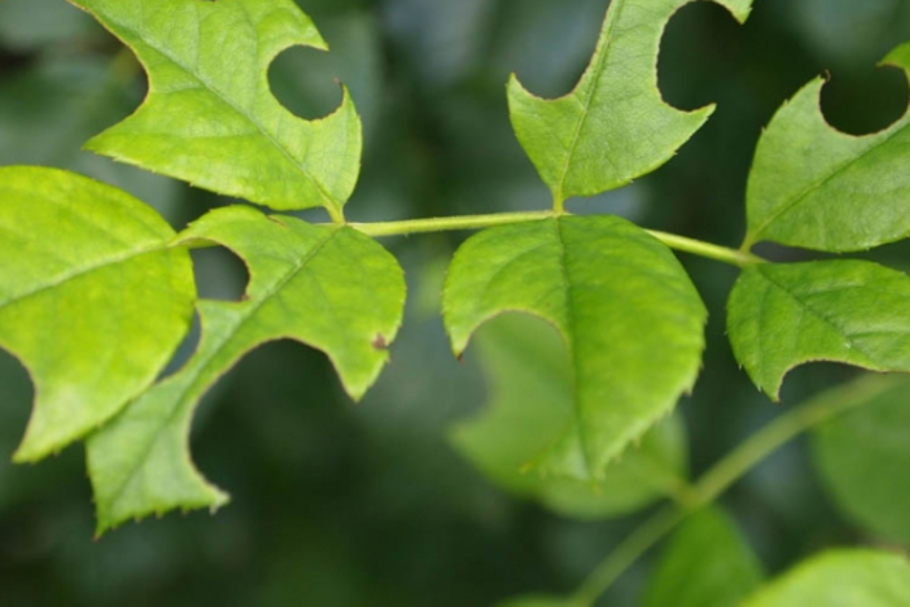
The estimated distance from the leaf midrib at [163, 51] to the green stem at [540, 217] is 1.7in.
